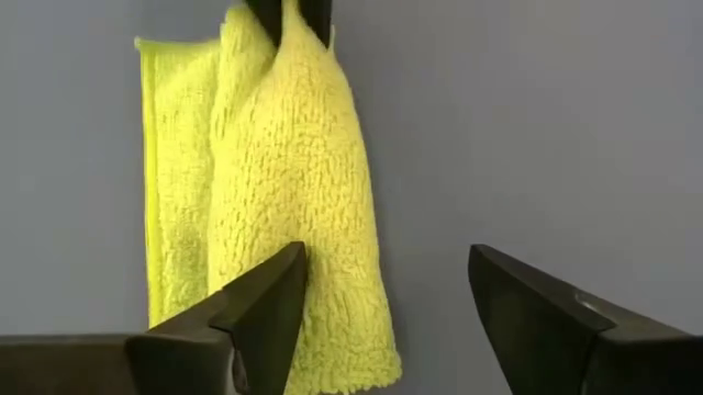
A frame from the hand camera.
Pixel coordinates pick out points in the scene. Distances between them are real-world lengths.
From the point at column 527, row 339 to the point at column 493, row 260 it is 2 cm.
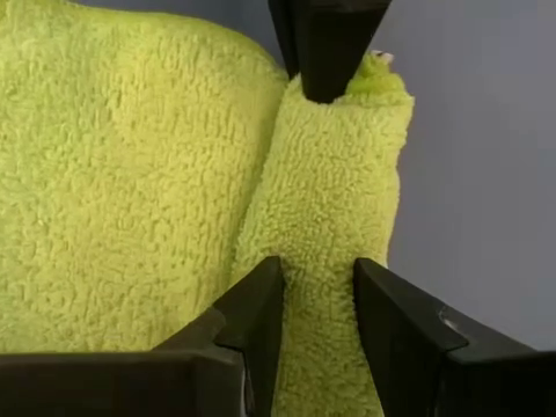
From the point at column 510, row 23 to the point at column 148, row 234 it is 22 cm.
